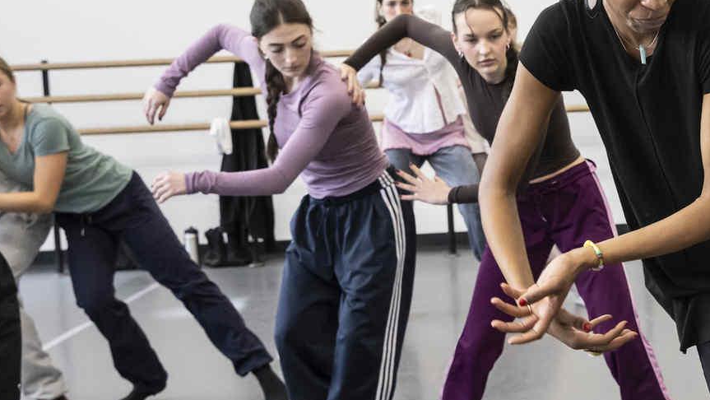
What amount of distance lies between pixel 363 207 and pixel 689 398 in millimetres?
1533

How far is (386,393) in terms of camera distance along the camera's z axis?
4.00 metres

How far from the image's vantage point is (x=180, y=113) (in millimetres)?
9437

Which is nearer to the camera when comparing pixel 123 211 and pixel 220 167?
pixel 123 211

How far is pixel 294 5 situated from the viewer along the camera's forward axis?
376 centimetres

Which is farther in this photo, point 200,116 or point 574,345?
point 200,116

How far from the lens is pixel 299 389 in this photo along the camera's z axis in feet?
13.3

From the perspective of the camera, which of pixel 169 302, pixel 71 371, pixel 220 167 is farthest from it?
pixel 220 167

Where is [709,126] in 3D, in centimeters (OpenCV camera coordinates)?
(51, -11, 202)

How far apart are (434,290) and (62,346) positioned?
1979mm

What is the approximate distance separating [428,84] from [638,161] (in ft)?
15.3

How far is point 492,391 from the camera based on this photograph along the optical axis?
16.8 feet

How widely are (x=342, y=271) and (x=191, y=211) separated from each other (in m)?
5.70

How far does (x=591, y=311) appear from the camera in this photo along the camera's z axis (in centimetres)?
387

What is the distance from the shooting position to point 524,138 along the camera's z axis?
226 centimetres

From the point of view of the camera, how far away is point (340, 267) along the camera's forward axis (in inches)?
156

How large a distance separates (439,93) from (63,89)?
3.49 metres

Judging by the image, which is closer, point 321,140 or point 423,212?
point 321,140

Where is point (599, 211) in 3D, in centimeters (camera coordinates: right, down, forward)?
(68, 3, 390)

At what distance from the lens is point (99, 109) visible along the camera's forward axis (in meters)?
9.51

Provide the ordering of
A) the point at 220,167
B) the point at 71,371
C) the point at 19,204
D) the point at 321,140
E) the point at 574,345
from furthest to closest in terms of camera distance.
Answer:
1. the point at 220,167
2. the point at 71,371
3. the point at 19,204
4. the point at 321,140
5. the point at 574,345

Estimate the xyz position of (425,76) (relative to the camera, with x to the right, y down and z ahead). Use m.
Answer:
(0.35, -0.60, 6.91)

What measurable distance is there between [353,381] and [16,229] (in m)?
1.72
